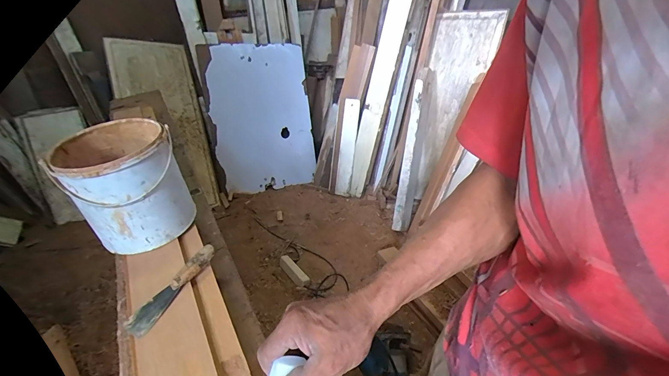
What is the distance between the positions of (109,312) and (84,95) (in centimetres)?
124.0

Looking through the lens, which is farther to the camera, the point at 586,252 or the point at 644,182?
the point at 586,252

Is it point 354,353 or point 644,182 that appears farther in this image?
point 354,353

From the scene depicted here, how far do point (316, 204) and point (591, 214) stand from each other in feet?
6.138

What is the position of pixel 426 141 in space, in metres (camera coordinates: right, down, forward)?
(0.530, -0.268, 1.878)

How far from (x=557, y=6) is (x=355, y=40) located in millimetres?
2293

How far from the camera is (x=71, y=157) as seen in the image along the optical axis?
0.584 m

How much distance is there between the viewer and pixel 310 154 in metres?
2.309

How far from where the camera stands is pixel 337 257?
1623 millimetres

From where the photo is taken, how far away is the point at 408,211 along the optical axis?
1772 millimetres

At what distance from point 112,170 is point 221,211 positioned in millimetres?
1481

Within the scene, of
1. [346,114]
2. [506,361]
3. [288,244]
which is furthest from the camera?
[346,114]

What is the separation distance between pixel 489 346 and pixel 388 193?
167.7 cm

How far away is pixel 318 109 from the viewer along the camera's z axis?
246.7 cm

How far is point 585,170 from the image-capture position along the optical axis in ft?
0.581

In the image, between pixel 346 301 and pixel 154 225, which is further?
pixel 154 225

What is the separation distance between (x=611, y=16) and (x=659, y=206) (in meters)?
0.100

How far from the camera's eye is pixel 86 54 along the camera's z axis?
5.903 feet

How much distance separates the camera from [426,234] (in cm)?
36.6

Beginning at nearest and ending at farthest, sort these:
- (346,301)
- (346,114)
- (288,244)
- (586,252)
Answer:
(586,252), (346,301), (288,244), (346,114)

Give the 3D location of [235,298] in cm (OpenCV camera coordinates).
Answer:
(-17.1, 19.2, 56.5)

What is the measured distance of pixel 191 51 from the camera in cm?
199.6

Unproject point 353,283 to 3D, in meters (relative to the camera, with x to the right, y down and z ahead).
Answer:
(0.083, 0.429, 1.453)
